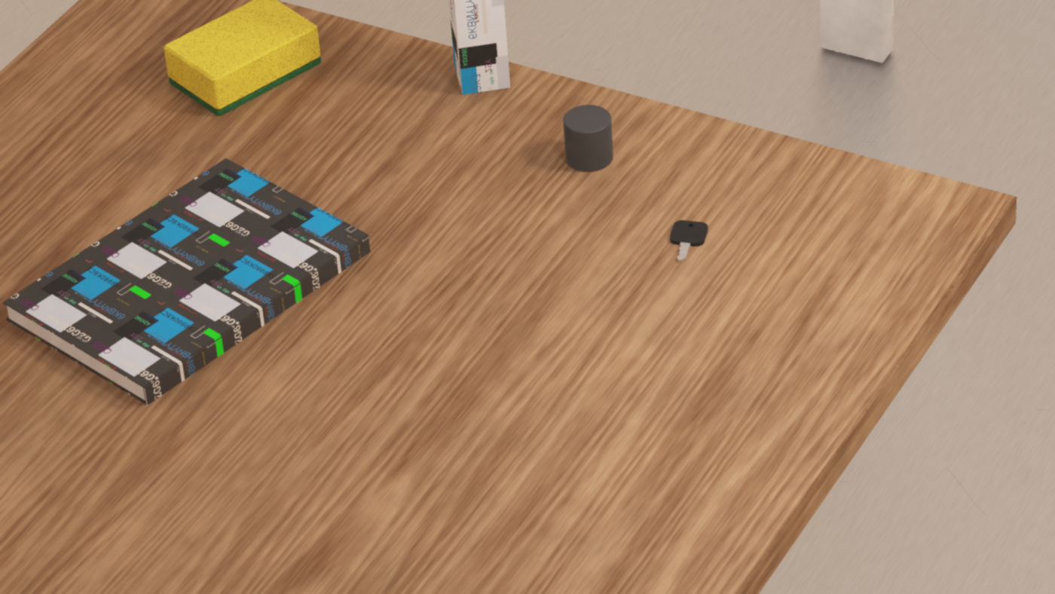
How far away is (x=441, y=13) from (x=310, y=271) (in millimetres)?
1760

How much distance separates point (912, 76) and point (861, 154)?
171 millimetres

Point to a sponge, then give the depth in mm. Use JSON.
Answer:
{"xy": [242, 55], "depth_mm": 2905}

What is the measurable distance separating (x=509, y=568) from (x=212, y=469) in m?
0.249

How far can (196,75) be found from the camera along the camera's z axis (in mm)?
2900

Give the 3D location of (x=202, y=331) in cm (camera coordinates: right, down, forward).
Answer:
(-24.7, 2.6, 265.6)

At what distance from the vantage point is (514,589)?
2.439 meters

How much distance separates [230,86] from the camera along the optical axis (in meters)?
2.896

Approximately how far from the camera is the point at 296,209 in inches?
109.06

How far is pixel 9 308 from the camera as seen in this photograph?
2700 mm

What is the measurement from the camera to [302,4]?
175.83 inches

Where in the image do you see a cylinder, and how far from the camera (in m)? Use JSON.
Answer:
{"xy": [588, 138], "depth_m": 2.794}

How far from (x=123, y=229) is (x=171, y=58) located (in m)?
0.217

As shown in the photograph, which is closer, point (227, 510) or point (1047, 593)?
point (227, 510)

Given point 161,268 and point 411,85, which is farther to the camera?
point 411,85

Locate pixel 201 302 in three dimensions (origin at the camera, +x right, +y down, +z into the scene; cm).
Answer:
(-25.1, 0.4, 268.4)

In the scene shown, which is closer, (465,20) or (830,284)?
(830,284)

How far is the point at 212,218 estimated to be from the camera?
276.7 centimetres

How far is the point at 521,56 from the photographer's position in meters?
4.346
